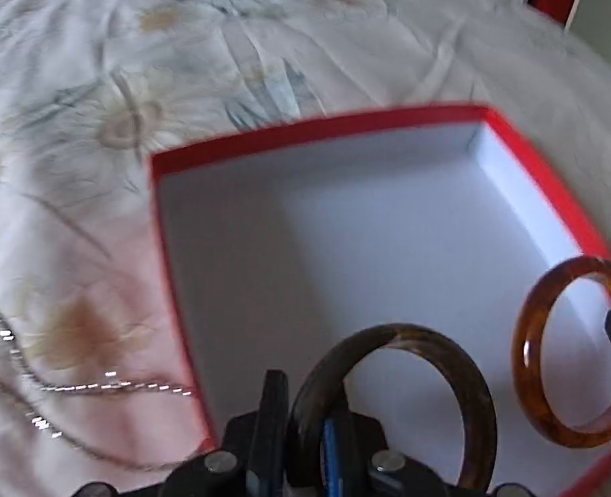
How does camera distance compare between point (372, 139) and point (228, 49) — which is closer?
point (372, 139)

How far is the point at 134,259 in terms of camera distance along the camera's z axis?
200 millimetres

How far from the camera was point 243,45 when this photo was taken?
0.324 m

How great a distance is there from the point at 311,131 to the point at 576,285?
16.8 cm

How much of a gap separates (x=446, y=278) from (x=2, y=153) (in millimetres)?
312

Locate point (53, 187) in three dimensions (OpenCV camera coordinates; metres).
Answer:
(-0.155, -0.040, 0.217)

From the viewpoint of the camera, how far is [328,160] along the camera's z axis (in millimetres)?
218

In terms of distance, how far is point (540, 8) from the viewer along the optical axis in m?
1.151

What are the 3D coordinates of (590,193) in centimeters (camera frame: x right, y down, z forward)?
(20.0, -4.2, 23.5)

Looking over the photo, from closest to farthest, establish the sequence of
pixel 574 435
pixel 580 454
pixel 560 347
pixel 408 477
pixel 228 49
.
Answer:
pixel 408 477 → pixel 574 435 → pixel 580 454 → pixel 560 347 → pixel 228 49

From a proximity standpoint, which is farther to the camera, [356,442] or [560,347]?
[560,347]

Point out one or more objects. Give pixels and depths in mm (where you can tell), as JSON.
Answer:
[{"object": "dark brown bangle", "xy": [470, 393]}, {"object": "silver chain", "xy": [75, 389]}, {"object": "floral bedspread", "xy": [110, 59], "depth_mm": 324}, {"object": "red box", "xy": [543, 173], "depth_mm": 204}]

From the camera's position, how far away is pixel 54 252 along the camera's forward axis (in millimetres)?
193

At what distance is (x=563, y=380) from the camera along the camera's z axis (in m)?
0.171

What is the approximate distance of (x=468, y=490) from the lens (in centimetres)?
7.0

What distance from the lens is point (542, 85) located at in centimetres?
29.9

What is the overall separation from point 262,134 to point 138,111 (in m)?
0.132

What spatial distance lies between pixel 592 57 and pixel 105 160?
50.6 centimetres
